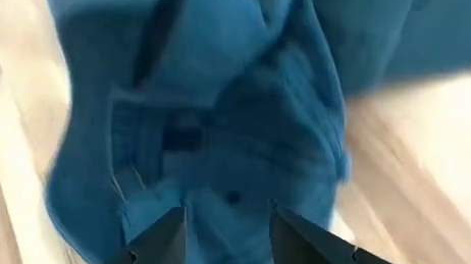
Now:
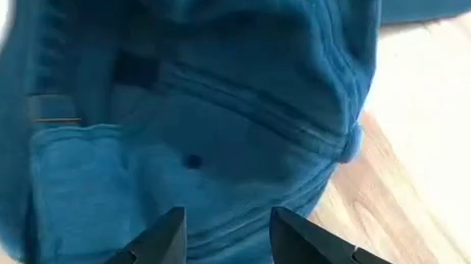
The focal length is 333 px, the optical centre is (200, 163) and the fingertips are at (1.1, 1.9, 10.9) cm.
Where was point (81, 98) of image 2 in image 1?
[141, 165]
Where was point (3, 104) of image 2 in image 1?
[82, 176]
